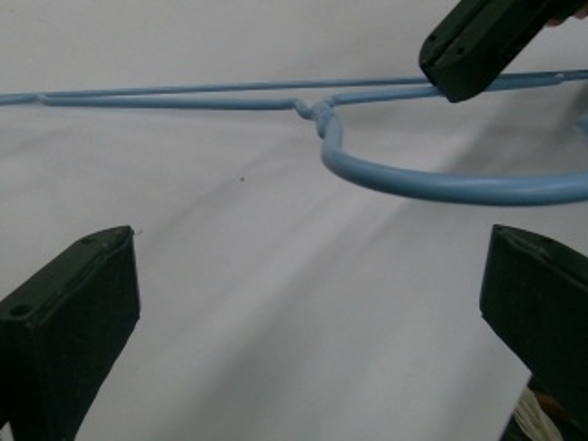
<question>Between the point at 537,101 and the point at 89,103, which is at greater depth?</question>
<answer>The point at 537,101</answer>
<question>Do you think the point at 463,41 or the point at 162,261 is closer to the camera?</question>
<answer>The point at 463,41</answer>
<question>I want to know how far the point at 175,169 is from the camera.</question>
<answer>Approximately 0.209 m</answer>
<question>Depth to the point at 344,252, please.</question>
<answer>Approximately 0.188 m</answer>
